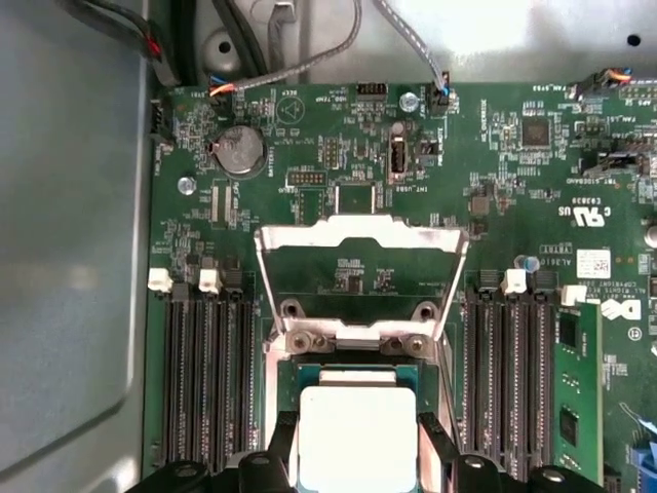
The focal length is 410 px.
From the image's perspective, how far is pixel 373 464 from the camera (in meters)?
0.143

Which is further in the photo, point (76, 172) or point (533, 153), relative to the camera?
point (533, 153)

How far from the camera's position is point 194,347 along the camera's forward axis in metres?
0.170

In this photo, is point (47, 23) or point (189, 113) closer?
point (47, 23)

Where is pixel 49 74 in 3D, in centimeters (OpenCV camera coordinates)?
(-8.5, -5.4, 12.1)

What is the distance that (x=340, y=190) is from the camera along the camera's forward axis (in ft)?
0.562

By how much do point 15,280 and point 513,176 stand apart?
17.6 centimetres

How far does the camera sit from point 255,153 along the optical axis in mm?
169

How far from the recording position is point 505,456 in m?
0.158

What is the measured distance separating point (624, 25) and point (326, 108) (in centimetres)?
13.9

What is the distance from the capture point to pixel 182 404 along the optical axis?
0.170 metres

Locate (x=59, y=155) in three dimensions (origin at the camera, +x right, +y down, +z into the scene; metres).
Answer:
(-0.085, -0.030, 0.126)

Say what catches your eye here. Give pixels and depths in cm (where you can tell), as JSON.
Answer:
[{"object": "cpu cover", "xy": [359, 234]}, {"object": "green card", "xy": [580, 390], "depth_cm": 13.8}]

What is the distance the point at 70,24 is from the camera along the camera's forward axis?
0.424 feet

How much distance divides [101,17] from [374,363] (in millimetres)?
146

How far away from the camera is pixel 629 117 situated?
164 millimetres

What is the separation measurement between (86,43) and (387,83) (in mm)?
113

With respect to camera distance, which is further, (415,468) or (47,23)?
(415,468)
